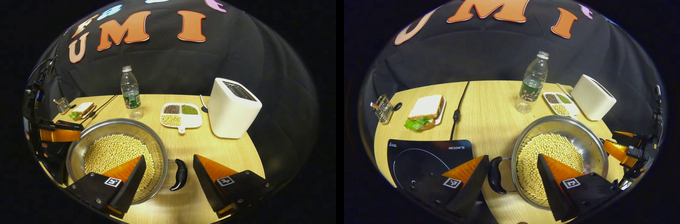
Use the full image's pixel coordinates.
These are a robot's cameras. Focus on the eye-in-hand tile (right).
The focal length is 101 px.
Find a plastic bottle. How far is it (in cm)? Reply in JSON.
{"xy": [532, 84], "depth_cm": 27.1}
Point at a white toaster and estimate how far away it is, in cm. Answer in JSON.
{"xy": [592, 96], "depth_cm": 34.3}
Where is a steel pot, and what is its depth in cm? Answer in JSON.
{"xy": [590, 143], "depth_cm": 22.6}
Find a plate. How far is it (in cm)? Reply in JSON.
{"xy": [439, 117], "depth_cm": 24.4}
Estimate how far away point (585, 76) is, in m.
0.384
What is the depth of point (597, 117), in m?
0.349
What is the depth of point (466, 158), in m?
0.159
